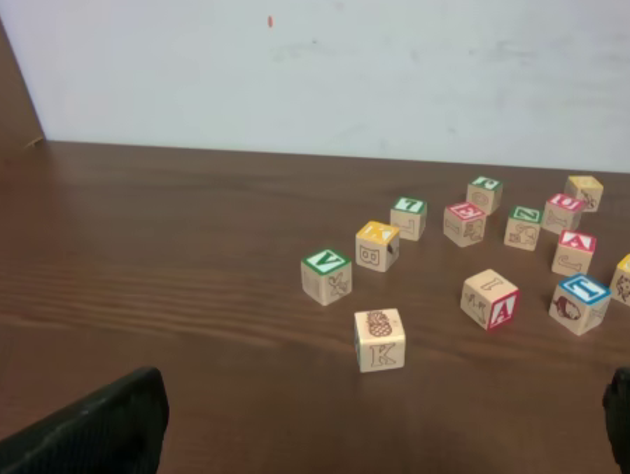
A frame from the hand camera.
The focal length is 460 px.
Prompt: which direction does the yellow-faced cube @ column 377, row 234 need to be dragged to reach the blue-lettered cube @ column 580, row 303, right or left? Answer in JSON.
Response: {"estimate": "right"}

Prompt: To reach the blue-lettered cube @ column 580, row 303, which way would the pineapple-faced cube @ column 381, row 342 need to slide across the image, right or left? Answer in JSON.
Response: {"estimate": "right"}

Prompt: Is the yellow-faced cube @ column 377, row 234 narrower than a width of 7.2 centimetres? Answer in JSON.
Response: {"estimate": true}

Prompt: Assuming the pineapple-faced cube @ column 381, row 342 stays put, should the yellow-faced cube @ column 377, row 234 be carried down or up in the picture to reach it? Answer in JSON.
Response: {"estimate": "down"}

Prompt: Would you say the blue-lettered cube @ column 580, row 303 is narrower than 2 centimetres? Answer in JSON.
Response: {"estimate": false}

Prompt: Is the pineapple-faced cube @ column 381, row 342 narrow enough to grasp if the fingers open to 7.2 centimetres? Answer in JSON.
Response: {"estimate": true}

